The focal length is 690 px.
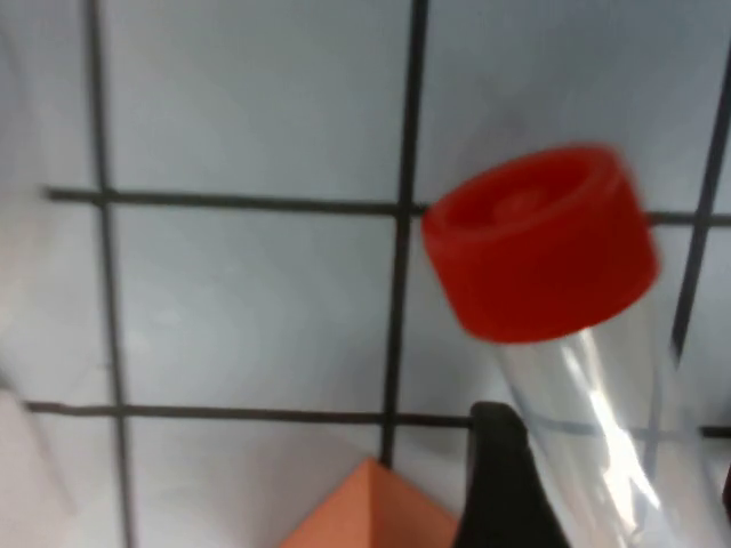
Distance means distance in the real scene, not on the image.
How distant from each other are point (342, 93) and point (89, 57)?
4.1 centimetres

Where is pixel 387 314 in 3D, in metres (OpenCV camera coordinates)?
(0.004, 0.006, 0.129)

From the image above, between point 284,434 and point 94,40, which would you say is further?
point 284,434

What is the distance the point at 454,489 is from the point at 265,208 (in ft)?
0.225

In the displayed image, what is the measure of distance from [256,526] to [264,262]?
0.057m

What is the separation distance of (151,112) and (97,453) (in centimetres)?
6.6

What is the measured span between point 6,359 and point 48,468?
24 mm

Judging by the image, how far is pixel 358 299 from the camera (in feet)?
0.420

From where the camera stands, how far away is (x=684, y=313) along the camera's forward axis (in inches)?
5.07

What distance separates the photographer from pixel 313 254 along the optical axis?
12.5 centimetres

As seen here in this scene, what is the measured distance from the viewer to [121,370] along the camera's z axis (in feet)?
0.424

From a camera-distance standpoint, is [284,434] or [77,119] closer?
[77,119]

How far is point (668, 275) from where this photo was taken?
12.6 cm

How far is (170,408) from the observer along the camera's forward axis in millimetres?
133

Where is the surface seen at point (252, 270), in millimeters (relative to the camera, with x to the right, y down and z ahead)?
(-21, -2, 126)

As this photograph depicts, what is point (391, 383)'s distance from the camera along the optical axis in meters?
0.133

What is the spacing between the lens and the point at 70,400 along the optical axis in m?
0.130

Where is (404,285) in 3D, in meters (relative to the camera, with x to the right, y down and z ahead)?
(0.007, 0.001, 0.127)

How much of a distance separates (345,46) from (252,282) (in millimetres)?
44

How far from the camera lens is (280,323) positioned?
129mm
